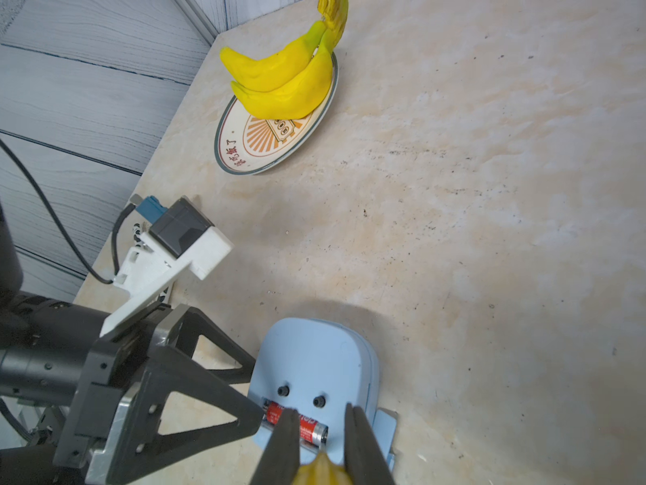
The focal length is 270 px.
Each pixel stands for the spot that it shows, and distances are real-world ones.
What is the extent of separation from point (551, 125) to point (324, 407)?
9.85 inches

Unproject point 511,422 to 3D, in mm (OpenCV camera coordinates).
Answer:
(110, 98, 153)

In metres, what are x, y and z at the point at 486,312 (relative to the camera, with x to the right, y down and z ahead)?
(0.110, 0.044, 0.180)

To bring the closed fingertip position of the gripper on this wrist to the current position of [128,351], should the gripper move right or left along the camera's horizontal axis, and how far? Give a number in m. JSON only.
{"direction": "left", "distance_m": 0.110}

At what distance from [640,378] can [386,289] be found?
142 millimetres

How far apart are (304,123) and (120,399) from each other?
0.979 feet

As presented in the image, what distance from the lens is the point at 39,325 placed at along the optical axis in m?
0.15

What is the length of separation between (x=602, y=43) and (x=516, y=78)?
0.178 feet

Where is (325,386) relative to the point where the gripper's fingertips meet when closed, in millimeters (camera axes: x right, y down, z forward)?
(1, 33, 81)

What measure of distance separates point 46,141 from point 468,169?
2.175 feet

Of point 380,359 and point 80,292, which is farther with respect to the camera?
point 80,292

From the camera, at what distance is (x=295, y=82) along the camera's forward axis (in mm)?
306

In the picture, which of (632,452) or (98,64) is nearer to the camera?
(632,452)

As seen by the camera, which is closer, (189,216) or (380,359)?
(189,216)

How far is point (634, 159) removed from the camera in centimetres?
17.5

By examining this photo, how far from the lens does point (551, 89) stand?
0.715 feet

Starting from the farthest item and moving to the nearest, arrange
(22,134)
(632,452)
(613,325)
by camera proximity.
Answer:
(22,134)
(613,325)
(632,452)

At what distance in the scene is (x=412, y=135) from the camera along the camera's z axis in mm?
263

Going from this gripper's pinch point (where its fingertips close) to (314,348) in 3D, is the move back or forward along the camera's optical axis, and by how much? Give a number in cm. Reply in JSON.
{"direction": "forward", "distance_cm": 9.4}

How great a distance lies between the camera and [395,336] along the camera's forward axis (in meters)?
0.20

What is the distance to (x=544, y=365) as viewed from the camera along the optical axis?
15.6 centimetres

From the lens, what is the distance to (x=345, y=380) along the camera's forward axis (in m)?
0.17

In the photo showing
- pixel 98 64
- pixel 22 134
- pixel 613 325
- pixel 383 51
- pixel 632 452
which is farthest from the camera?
pixel 98 64

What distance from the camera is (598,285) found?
0.523 ft

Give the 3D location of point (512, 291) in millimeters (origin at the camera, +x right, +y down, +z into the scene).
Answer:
(125, 31, 178)

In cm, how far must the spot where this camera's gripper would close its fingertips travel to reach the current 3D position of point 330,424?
8.7

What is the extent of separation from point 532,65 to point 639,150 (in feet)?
0.34
